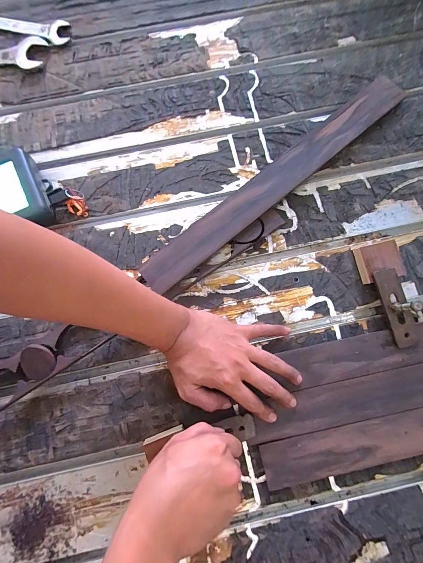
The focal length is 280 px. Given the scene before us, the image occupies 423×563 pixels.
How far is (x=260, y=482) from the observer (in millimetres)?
333

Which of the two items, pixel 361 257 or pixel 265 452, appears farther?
pixel 361 257

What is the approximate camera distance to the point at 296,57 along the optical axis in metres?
0.437

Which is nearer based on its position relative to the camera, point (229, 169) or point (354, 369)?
point (354, 369)

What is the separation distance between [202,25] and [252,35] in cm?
8.5

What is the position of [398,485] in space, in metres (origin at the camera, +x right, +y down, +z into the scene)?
(0.223, 0.244, 0.334)

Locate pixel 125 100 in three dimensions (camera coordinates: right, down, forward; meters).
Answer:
(-0.129, -0.274, 0.422)

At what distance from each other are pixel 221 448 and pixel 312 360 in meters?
0.157

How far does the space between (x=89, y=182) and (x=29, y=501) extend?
410mm

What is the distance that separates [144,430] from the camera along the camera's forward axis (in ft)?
1.125

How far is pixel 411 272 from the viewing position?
0.378 m

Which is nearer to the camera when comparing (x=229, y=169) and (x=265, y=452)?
(x=265, y=452)

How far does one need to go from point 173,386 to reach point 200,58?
48.9cm

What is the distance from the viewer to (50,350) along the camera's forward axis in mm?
344

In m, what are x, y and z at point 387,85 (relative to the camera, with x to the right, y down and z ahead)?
(0.265, -0.296, 0.421)

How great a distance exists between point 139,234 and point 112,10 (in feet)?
1.253

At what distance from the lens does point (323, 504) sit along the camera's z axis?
0.332 metres

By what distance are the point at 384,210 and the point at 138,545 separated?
46.0 cm

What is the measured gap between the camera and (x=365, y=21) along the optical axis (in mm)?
451

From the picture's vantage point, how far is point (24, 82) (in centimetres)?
42.6

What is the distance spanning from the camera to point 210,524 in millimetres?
237
